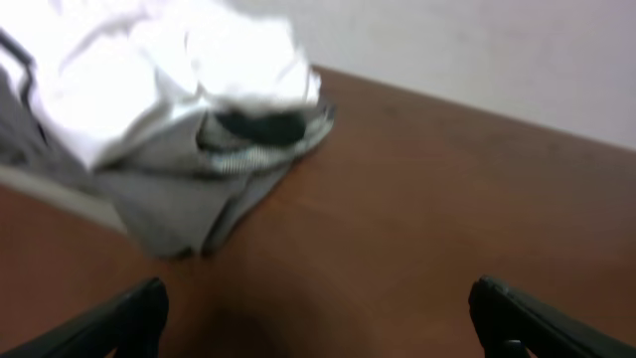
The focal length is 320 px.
Prompt: How far off are the gripper fingertips from the white garment @ <144, 61>?
A: 16.7 centimeters
B: 36.1 centimeters
Response: A

